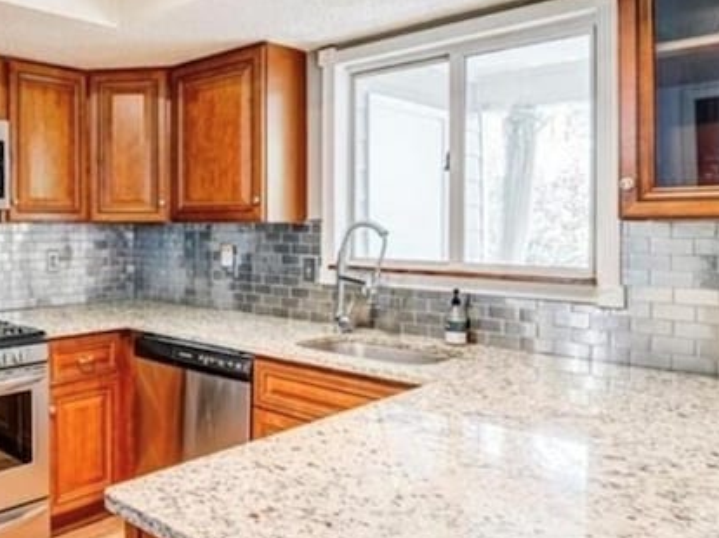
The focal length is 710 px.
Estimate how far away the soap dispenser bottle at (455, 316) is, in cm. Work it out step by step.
Endpoints: (456, 288), (456, 346)
Real size: about 22.0 cm
Size in pixels = 346 - 288 = 58 px
Depth = focal length * real size / size in pixels = 710 * 22.0 / 58 = 269.3 cm
